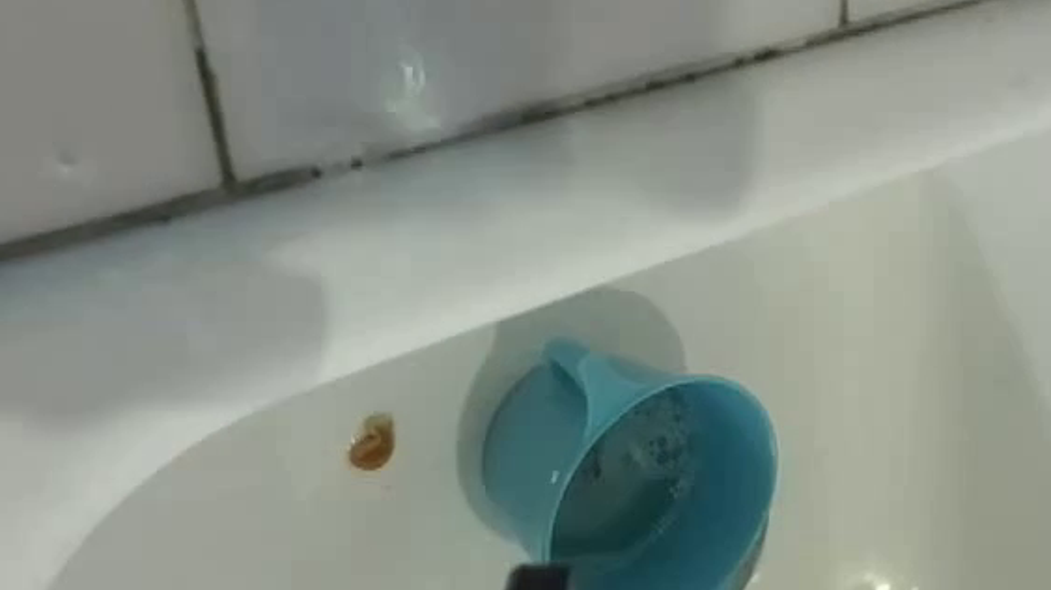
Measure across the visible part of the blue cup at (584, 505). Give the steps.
True size ~ 10.6 cm
Endpoints: (470, 476), (760, 551)
Apparent size = sqrt((760 - 470)**2 + (551 - 476)**2) = 300 px
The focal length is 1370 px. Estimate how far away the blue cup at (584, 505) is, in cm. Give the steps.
Depth = focal length * true size / apparent size = 1370 * 10.6 / 300 = 48.4 cm
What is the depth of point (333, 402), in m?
0.436
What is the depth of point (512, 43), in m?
0.200
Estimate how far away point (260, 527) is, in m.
0.439
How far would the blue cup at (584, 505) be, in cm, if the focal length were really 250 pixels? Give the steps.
Depth = focal length * true size / apparent size = 250 * 10.6 / 300 = 8.8 cm
